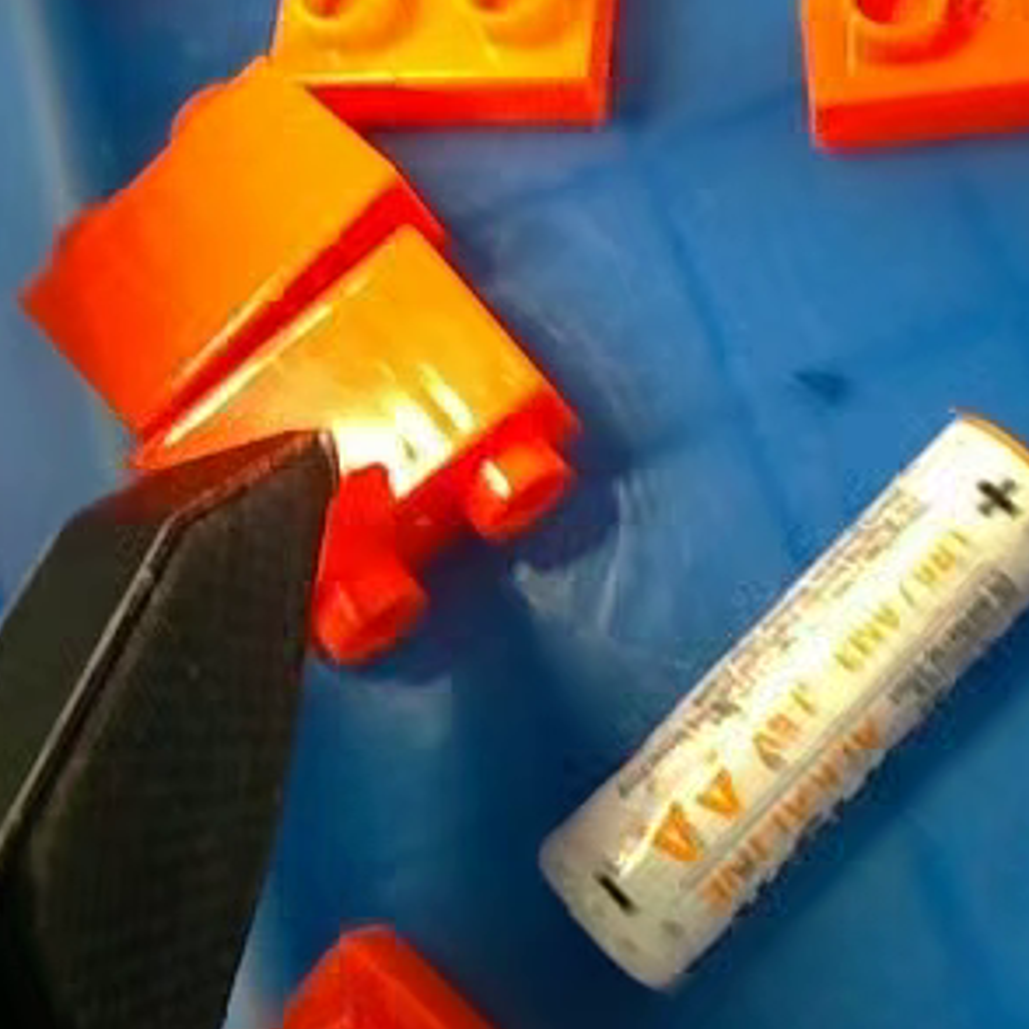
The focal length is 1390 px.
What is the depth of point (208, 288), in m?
0.120
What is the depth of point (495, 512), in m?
0.117
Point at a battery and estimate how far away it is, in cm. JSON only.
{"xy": [820, 698], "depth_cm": 10.5}
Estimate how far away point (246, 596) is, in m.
0.083
